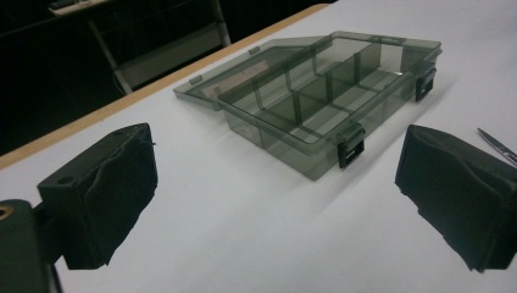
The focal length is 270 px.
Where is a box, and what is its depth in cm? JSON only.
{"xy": [332, 104], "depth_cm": 29.2}
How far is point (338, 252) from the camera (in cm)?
16.6
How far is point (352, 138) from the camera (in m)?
0.205
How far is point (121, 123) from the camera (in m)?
0.361
